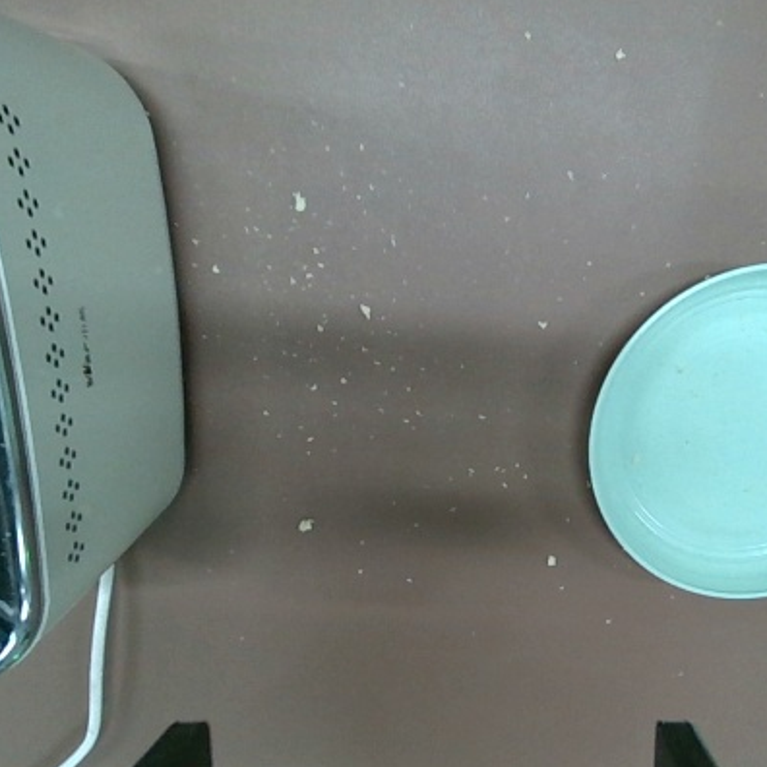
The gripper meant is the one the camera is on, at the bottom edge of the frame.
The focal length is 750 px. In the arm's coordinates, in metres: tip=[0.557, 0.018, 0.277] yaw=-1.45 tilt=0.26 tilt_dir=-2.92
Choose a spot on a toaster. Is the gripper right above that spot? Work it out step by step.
Toaster: at (22, 388)
Going straight down, the gripper lands at: (451, 395)
Error right in the image ≈ -0.141 m
Error up in the image ≈ 0.052 m
Image right, in the arm's axes = (cos(yaw), sin(yaw)) = (cos(-1.45), sin(-1.45)) = (0.121, -0.993)
Image up, in the arm's axes = (-sin(yaw), cos(yaw)) = (0.993, 0.121)
Move = error right × image right + error up × image up = -0.141 × (0.121, -0.993) + 0.052 × (0.993, 0.121) = (0.035, 0.146) m
Target = tip + move = (0.557, 0.018) + (0.035, 0.146) = (0.592, 0.164) m
Length of the move = √(0.035² + 0.146²) = 0.150 m
Lined up (within 0.02 m)? 0.150 ≥ 0.02, so no
